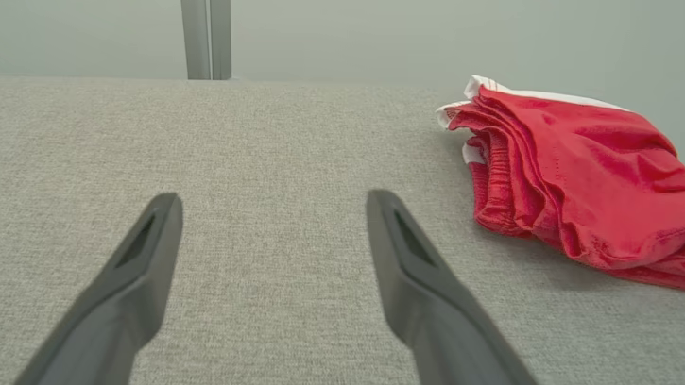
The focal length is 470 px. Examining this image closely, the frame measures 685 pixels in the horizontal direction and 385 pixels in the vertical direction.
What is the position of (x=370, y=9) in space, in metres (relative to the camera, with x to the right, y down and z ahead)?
(0.043, -0.278, 0.713)

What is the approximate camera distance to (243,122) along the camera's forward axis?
14.35 inches

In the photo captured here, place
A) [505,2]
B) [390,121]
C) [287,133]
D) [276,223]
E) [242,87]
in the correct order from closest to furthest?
[276,223] → [287,133] → [390,121] → [242,87] → [505,2]

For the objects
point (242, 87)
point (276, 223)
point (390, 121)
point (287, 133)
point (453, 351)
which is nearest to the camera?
point (453, 351)

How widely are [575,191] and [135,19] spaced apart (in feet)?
2.103

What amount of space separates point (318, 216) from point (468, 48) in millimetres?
585

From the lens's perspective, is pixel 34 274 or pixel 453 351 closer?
pixel 453 351

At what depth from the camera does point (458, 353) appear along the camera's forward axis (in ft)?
0.240

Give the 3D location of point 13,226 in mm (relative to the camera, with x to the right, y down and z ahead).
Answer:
(-183, 20, 234)

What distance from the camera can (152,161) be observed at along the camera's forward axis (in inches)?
11.81

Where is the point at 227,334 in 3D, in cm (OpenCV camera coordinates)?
(-5.2, 6.5, 21.0)

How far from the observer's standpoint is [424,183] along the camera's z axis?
1.075 feet

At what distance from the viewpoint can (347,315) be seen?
0.230 meters

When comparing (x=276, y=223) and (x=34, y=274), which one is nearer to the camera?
(x=34, y=274)

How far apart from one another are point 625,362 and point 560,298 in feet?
0.126

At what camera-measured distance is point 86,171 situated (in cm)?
28.1

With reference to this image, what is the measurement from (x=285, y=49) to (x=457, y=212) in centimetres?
51.6

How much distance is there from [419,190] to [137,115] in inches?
8.82

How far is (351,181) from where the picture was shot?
0.316 metres

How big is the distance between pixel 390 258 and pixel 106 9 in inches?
28.50

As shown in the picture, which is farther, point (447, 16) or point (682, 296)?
point (447, 16)

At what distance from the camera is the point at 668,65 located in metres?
0.824

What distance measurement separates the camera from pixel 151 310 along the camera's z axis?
3.28 inches
